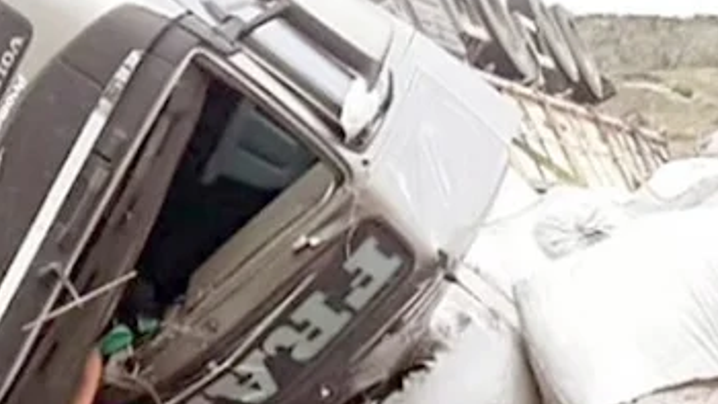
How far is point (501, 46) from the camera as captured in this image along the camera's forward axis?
11979mm

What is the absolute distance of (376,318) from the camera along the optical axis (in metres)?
5.25

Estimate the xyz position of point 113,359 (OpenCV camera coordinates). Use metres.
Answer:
(-0.65, 0.42, 5.32)

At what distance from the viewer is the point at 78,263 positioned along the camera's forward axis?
4.90 m

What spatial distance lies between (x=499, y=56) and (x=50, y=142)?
23.9 feet

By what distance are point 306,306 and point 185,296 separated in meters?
0.38

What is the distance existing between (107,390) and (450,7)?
6.97 metres

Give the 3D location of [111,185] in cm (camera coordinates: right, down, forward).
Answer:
(-60, -4, 483)

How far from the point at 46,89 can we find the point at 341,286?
0.92m

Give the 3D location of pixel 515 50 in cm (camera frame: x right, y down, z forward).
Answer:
(95, -92, 1214)

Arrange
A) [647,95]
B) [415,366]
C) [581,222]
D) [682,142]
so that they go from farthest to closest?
[647,95]
[682,142]
[581,222]
[415,366]

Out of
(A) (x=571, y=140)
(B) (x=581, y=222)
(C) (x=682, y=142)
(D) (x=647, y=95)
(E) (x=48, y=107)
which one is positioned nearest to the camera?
(E) (x=48, y=107)

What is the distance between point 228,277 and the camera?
5.26 meters

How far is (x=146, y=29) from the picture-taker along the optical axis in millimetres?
4878

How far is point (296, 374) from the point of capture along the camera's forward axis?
17.7 ft

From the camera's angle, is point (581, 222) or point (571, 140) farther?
point (571, 140)

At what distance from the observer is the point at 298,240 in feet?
16.8

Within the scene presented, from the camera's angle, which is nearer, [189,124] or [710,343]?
[189,124]

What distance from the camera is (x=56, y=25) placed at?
4919 millimetres

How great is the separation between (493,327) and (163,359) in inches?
48.9

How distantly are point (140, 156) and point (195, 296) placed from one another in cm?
61

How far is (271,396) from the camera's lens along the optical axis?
5436 millimetres

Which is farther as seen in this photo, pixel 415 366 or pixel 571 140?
pixel 571 140
